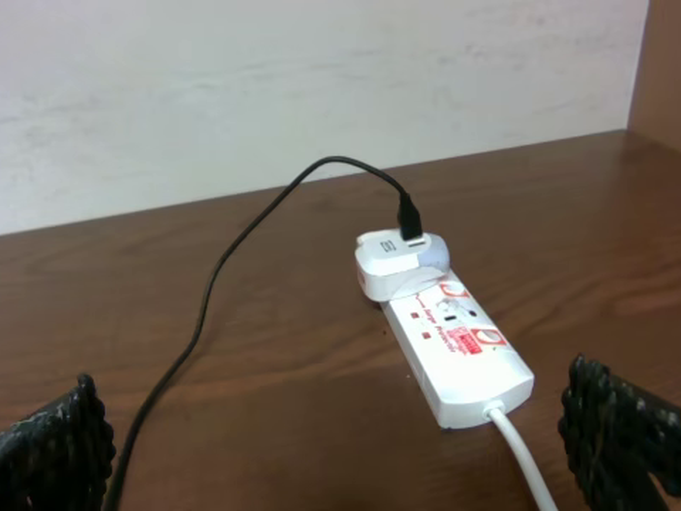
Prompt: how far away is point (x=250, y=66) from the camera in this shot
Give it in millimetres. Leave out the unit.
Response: 537

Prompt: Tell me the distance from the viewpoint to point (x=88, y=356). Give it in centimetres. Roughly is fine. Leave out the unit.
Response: 36

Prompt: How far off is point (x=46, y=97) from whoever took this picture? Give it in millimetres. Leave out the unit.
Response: 507

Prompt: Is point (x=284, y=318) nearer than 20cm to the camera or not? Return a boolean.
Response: False

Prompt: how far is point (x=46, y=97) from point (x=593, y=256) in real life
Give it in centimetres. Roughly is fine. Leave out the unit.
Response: 59

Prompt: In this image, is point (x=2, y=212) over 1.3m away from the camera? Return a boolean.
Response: False

